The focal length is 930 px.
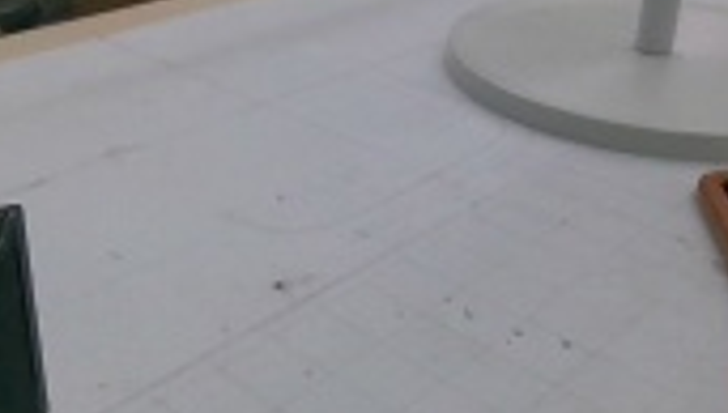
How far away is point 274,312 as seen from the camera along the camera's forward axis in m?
0.278

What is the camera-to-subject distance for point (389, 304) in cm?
28.4

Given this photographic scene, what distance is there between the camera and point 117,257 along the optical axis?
1.000 ft

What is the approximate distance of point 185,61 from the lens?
1.529ft

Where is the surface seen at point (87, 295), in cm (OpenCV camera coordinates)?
(-8.4, 2.7, 28.5)

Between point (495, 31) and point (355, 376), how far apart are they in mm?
277

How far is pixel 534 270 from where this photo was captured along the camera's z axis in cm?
30.3

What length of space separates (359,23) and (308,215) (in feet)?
0.739

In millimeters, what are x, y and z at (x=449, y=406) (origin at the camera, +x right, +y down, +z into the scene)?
(23, 53, 244)

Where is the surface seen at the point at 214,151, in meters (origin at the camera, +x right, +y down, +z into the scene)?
(-0.060, -0.022, 0.375)

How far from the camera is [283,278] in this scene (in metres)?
0.295

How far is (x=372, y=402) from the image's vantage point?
0.802 ft

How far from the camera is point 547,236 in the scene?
0.322 m

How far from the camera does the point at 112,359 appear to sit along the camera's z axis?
0.258 m

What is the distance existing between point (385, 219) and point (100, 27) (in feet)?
0.851

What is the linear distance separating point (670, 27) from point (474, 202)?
0.583 ft

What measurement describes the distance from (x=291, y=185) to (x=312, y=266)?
0.189 ft

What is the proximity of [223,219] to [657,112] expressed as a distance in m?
0.193
